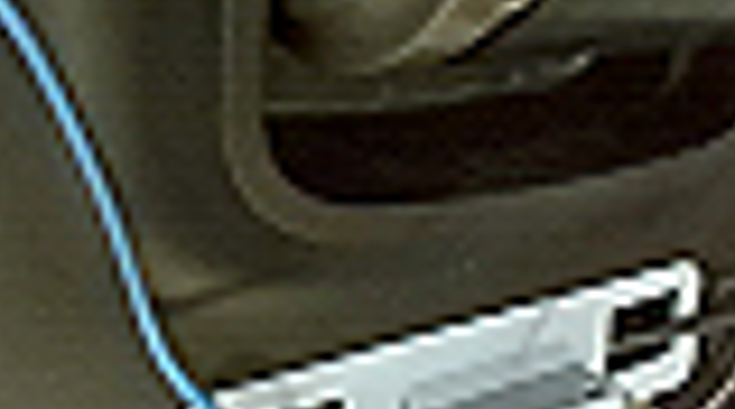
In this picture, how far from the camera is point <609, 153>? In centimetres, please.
27.6cm.
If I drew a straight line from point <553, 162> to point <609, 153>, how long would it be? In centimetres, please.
2.3cm.
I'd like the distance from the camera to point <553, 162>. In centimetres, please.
26.6cm.
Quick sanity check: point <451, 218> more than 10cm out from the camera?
Yes.
